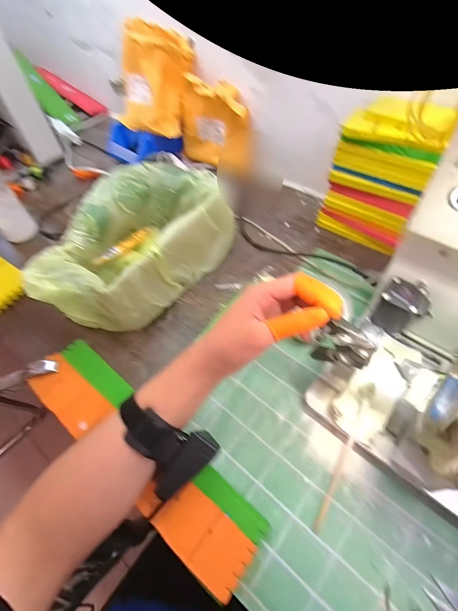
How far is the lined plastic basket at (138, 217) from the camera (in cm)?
49.0
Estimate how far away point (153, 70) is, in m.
0.627
